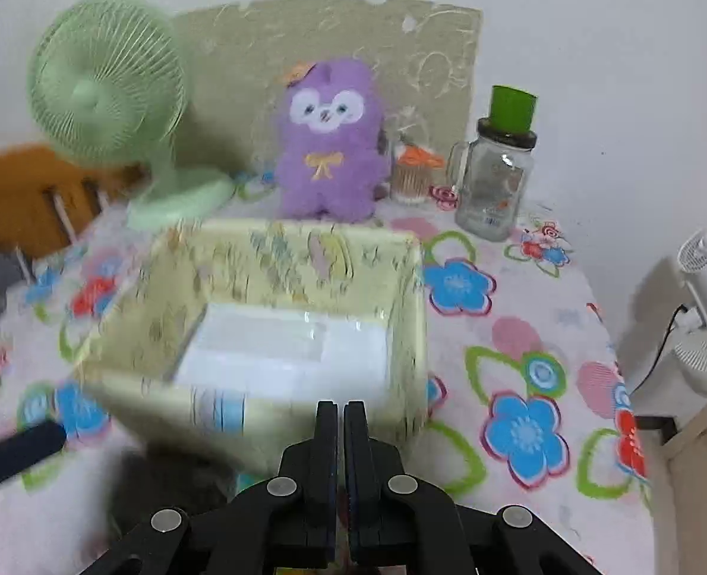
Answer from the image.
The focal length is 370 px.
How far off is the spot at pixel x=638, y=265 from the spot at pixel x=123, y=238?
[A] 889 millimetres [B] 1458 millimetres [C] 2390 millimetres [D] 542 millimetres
A
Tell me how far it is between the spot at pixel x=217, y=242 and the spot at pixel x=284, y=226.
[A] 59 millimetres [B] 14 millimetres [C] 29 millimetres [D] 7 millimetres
A
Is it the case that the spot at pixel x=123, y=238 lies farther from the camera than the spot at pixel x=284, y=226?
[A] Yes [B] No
A
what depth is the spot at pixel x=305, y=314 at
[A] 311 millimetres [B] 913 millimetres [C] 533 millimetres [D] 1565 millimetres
A
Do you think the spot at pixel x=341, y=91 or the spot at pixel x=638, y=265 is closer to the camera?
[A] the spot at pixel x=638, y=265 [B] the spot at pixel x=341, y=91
B
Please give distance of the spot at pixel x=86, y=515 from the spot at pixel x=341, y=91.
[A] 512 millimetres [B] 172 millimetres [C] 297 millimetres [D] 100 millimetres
A
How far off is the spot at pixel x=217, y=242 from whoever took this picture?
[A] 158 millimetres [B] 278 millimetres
B
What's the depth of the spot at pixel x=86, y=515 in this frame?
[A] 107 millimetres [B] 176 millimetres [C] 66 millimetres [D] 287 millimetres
B
